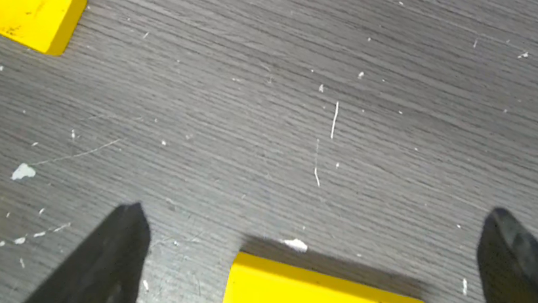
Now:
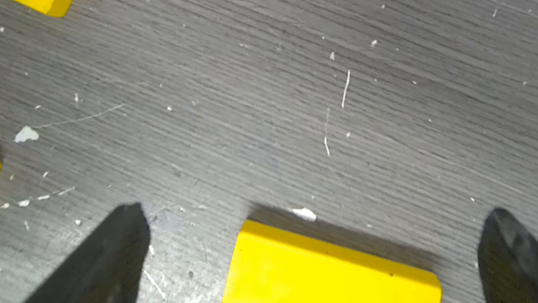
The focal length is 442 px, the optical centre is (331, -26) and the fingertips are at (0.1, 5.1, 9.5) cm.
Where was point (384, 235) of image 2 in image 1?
[374, 264]
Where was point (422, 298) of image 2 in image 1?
out of view
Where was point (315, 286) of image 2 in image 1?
out of view
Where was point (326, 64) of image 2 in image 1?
[315, 96]
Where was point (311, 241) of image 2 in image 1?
[303, 271]
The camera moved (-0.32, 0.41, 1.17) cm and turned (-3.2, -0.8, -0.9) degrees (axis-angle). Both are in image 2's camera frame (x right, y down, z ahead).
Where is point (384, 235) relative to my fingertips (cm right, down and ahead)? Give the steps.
Same point in image 1: (374, 264)
Lens distortion: small, but non-square pixels can throw off triangulation
Estimated depth: about 20.1 cm
Right of the camera: about 2.4 cm
Down from the camera: about 11.1 cm
From the fingertips = (right, down, depth) - fingertips = (2.4, 11.1, 20.1) - (0.1, 5.1, 9.5) = (2.3, 6.0, 10.6) cm
Between the fingers? no
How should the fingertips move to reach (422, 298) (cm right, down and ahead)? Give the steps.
Same point in image 1: out of view, so can't triangulate
Estimated depth: about 18.4 cm
Right of the camera: about 3.8 cm
Down from the camera: about 12.6 cm
From the fingertips = (right, down, depth) - fingertips = (3.8, 12.6, 18.4) - (0.1, 5.1, 9.5) = (3.7, 7.5, 8.9) cm
Between the fingers? no
